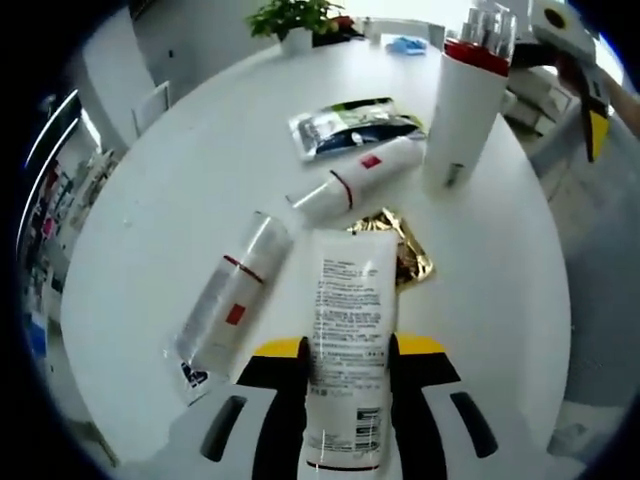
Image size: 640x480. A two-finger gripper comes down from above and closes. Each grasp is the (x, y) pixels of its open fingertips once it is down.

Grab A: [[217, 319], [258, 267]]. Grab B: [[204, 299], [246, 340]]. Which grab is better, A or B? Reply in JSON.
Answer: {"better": "B", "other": "too_narrow"}

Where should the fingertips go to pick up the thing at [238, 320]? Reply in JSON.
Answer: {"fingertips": [[217, 261], [277, 316]]}

